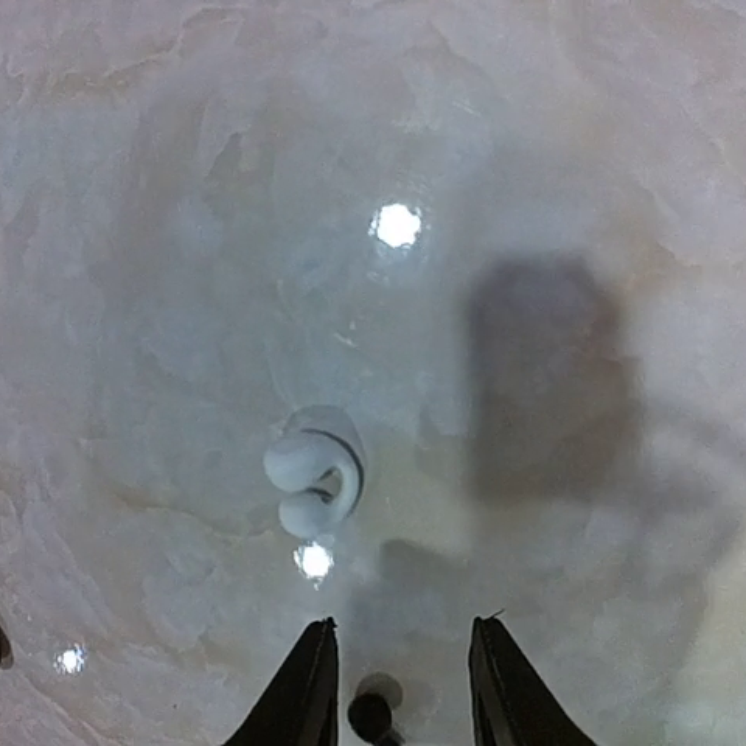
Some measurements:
What's the camera's distance to the black earbud @ [370, 717]? (in inches) Reply in plain English.

Roughly 5.7 inches.

What's the camera's distance to the white earbud @ [314, 479]? (in inches) Reply in plain English.

Roughly 5.3 inches.

Is the white earbud @ [314, 479] right of the gripper or left of it? Reply in plain English.

Looks like left.

Give the two-axis move, ignoring depth, that centers the gripper on the black earbud @ [370, 717]. (in inches) Reply in plain English.

Slide 0.4 inches left and 2.9 inches down.

As viewed from the wrist camera, by how much is the white earbud @ [314, 479] above or below the gripper's line? (in inches) Reply in plain English.

Nudge it 0.2 inches up.

